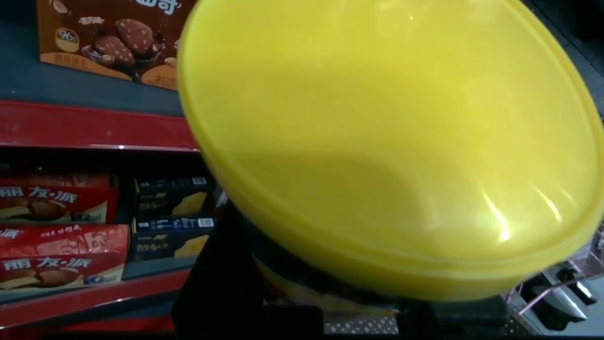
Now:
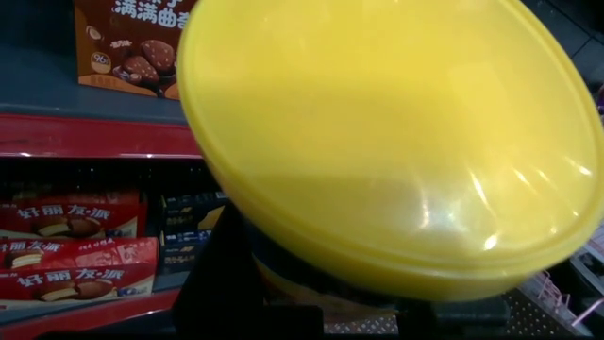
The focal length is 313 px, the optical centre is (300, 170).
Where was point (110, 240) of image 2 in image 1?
[77, 226]
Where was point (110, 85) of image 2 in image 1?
[78, 65]
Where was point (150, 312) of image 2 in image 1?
[119, 299]
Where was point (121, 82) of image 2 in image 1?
[91, 63]
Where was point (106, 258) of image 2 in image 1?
[71, 246]
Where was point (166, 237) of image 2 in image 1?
[138, 224]
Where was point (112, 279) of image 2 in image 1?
[78, 267]
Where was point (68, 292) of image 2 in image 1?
[28, 280]
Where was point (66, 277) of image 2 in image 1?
[26, 265]
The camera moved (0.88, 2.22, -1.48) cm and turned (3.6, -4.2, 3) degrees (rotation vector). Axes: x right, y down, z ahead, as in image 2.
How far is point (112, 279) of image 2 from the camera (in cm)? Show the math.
In image 1: (78, 267)
Lens distortion: small
Without the rotation = (78, 267) rotated by (-3.6, 4.2, -3) degrees = (112, 295)
Parallax in y = 295 − 279 = 16 px
Pixels from centre = 295 − 170 = 125 px
Depth = (focal length × move down − pixels from centre × move ahead) / parallax = (313 × 2.22 − 125 × (-1.48)) / 16 = (694.86 − (-185)) / 16 = 879.86 / 16 = 55.0 cm
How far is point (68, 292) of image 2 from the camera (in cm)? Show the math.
In image 1: (28, 280)
Lens distortion: small
Without the rotation = (28, 280) rotated by (-3.6, 4.2, -3) degrees = (66, 309)
Parallax in y = 309 − 292 = 17 px
Pixels from centre = 309 − 170 = 139 px
Depth = (focal length × move down − pixels from centre × move ahead) / parallax = (313 × 2.22 − 139 × (-1.48)) / 17 = (694.86 − (-205.72)) / 17 = 900.58 / 17 = 53.0 cm
